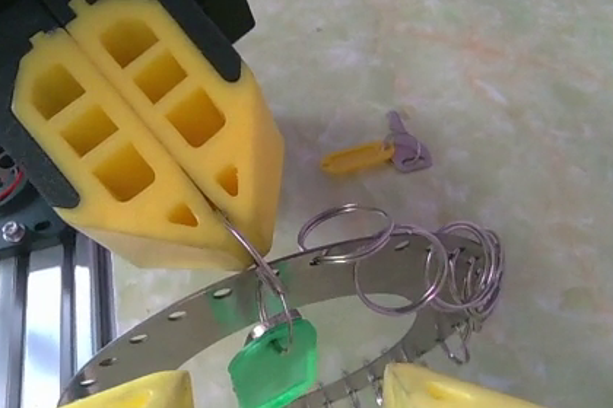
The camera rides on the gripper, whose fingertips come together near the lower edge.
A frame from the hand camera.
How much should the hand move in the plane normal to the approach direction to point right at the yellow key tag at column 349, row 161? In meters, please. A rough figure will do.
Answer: Shift 0.04 meters to the right and 0.07 meters down.
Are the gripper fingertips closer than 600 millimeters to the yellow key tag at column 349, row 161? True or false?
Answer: true
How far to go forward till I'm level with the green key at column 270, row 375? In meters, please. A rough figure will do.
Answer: Estimated 0.03 meters.
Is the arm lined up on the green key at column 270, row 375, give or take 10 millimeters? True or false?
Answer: false
